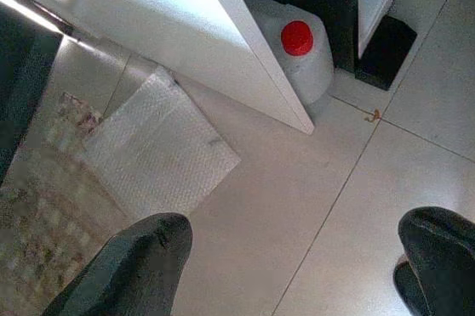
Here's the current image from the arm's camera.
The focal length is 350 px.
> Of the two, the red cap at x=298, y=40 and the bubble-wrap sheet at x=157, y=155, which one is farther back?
The bubble-wrap sheet
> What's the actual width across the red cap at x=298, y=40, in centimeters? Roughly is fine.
4 cm
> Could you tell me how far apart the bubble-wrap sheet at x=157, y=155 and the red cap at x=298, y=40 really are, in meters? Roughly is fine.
0.43 m
